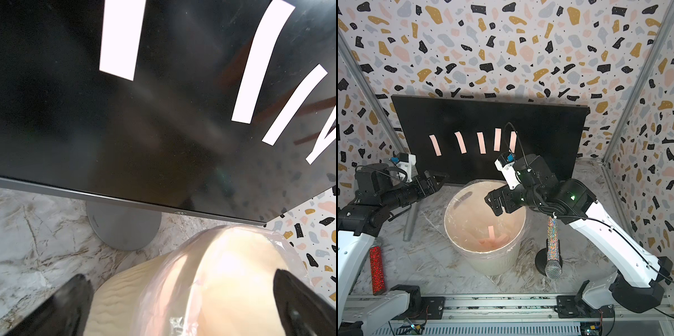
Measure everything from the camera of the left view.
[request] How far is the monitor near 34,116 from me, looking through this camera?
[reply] 152 millimeters.
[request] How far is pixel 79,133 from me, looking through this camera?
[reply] 170 millimeters.
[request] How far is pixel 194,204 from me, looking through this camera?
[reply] 311 millimeters.
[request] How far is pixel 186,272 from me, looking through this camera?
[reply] 169 millimeters.
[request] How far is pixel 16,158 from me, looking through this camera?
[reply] 177 millimeters.
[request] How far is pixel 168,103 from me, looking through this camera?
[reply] 162 millimeters.
